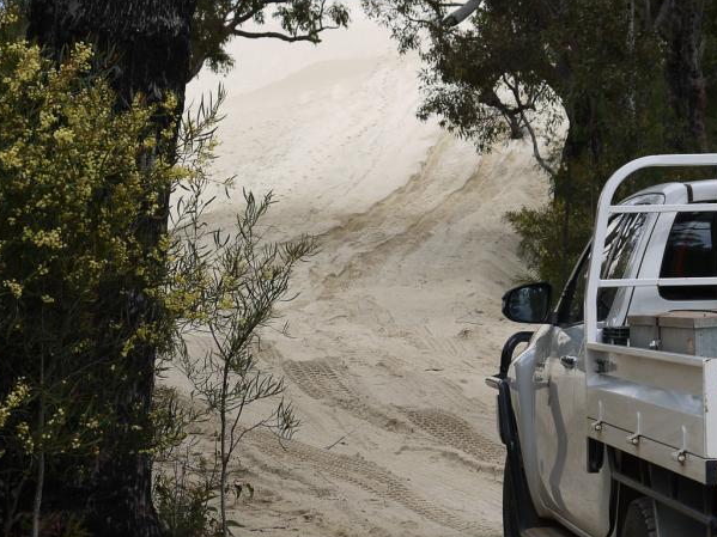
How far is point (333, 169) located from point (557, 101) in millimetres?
12665

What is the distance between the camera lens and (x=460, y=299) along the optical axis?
22.2 metres

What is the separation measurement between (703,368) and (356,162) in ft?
115

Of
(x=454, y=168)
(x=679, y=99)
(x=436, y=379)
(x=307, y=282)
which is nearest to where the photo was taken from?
(x=436, y=379)

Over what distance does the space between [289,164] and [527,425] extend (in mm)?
32930

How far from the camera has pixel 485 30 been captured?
23731 millimetres

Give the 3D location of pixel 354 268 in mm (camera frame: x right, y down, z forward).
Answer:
(-63, 0, 24929)

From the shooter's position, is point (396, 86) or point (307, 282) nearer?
point (307, 282)

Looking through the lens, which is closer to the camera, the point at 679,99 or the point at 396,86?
the point at 679,99

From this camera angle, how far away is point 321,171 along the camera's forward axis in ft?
126

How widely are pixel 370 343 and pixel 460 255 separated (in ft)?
24.7

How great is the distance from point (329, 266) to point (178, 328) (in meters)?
18.4

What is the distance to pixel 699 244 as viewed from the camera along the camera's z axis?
5.98 meters

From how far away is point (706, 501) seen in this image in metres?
4.32

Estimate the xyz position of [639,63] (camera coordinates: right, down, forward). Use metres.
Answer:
(4.05, -2.95, 21.08)

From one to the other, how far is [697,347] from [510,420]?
2.89 meters

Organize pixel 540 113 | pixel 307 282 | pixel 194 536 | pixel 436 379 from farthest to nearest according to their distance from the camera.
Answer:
pixel 540 113 → pixel 307 282 → pixel 436 379 → pixel 194 536

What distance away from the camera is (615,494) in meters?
5.67

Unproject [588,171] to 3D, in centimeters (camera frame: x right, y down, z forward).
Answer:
(332, -140, 2114)

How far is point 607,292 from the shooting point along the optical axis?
656cm

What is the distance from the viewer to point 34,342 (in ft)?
18.9

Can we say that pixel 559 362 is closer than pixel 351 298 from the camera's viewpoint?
Yes

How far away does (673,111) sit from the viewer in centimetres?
1991
